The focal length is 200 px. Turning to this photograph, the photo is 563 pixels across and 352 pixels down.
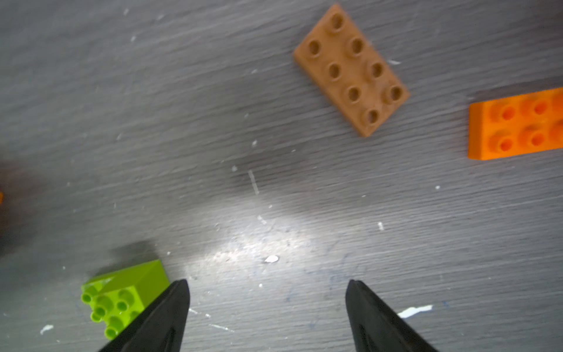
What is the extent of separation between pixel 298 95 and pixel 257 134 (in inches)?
1.34

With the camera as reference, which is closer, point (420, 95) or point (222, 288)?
point (420, 95)

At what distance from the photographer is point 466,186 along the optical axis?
12.3 cm

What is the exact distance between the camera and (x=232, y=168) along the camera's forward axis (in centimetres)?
13.3

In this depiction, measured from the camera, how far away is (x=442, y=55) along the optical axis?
0.111 m

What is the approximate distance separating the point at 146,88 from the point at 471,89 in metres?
0.196

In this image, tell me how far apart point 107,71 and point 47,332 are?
224mm

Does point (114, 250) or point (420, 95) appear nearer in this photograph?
point (420, 95)

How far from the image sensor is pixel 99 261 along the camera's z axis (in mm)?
157

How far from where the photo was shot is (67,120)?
13.6 cm

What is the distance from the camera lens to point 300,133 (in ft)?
0.410

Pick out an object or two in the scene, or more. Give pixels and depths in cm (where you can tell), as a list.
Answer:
- brown brick [350,70]: 10.8 cm
- orange brick [518,128]

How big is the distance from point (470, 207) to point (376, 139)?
0.073 m

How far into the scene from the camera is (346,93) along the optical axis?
0.352ft

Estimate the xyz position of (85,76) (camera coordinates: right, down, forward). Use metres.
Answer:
(-0.123, -0.062, 0.129)

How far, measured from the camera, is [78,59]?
0.417 feet

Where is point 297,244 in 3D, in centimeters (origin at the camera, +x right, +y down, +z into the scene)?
(1.7, 4.5, 14.0)
